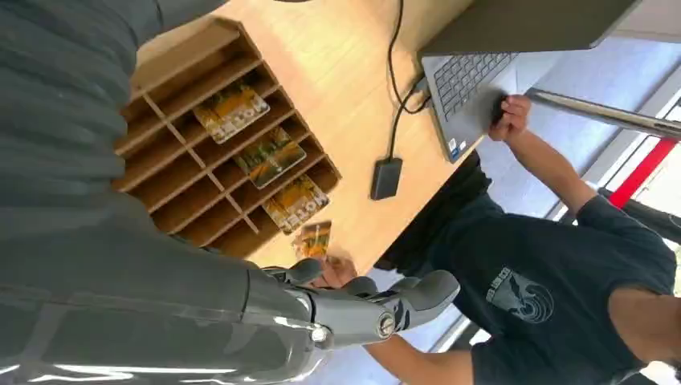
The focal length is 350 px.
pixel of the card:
column 313, row 239
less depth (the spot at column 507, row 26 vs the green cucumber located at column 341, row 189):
No green cucumber in view.
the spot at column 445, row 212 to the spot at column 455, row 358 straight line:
37 cm.
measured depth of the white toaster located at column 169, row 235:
Not in frame.
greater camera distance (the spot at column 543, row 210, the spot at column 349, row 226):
The spot at column 543, row 210.
